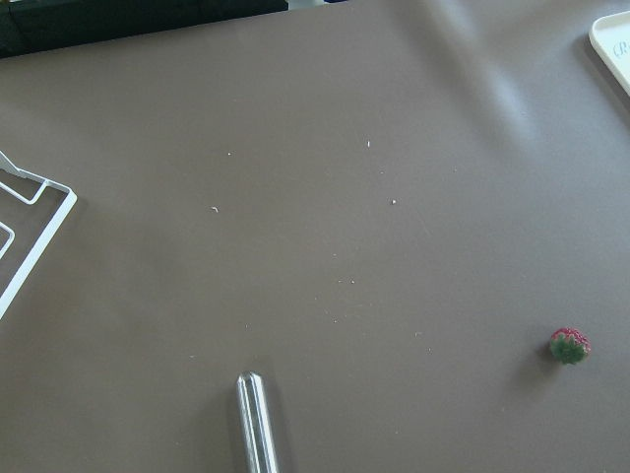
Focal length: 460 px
Measured point to point, the surface at (31, 377) and the surface at (517, 53) are 617 mm apart.
From the lens, the surface at (517, 53) is about 562 mm away.
Along the camera's viewing axis, the surface at (264, 275) is 422 mm out.
The Euclidean distance from the surface at (462, 125) to the surface at (264, 275) measures 279 mm.
Measured from the camera, the farther of the surface at (462, 125) and the surface at (59, 395) is the surface at (462, 125).
